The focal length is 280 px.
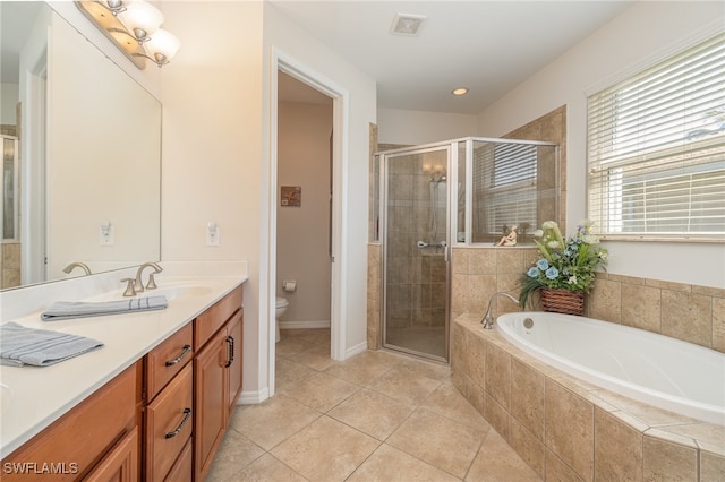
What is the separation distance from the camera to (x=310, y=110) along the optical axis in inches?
125

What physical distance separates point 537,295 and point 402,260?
3.76ft

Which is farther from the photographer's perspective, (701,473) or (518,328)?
(518,328)

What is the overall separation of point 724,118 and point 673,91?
0.31 meters

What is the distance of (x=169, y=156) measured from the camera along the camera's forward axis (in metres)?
1.74

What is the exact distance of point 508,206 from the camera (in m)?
2.47

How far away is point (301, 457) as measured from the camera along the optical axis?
136 cm

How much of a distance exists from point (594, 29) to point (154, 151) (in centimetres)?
300

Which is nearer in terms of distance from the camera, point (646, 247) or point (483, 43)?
point (646, 247)

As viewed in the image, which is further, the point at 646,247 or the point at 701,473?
the point at 646,247

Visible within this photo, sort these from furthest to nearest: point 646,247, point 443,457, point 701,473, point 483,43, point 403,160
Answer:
point 403,160
point 483,43
point 646,247
point 443,457
point 701,473

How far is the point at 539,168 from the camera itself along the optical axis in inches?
94.7

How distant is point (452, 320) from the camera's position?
2.27m

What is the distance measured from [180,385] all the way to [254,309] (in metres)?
0.82

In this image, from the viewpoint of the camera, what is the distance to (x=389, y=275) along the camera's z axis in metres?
2.67

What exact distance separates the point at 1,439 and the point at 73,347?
1.15 feet

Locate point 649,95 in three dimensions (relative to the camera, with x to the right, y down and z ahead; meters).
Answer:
(1.71, -0.87, 1.68)

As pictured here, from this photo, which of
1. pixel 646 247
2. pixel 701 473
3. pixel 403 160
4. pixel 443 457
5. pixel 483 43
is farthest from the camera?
pixel 403 160

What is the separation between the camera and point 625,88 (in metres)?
1.80

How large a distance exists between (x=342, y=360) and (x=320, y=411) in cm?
68

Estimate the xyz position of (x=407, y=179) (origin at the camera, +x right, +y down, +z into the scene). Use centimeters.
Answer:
(43, -59, 268)

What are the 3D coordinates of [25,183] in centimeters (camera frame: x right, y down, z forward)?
(-114, -19, 95)

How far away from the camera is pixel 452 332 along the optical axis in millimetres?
2203
